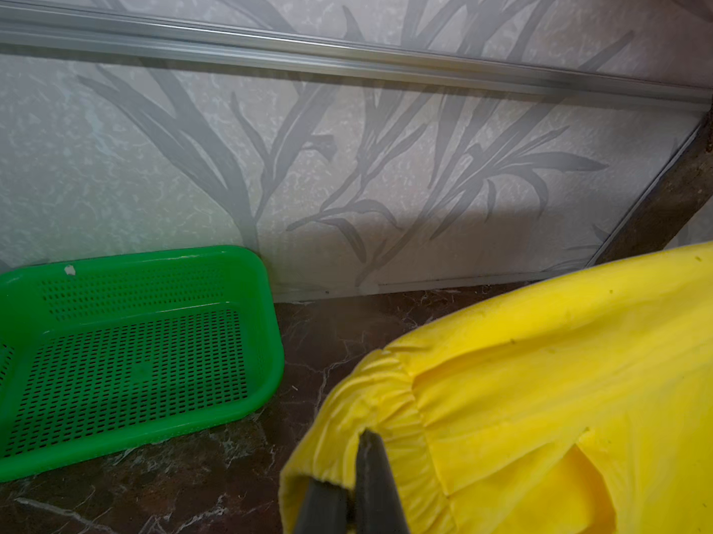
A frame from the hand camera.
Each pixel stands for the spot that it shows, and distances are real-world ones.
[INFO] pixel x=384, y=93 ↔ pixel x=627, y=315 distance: 387 millimeters.
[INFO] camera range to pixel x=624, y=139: 622 millimeters.
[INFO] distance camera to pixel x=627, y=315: 170 millimeters.
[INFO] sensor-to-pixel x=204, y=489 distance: 407 millimeters.
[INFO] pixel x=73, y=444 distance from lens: 330 millimeters.
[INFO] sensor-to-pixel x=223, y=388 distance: 484 millimeters.
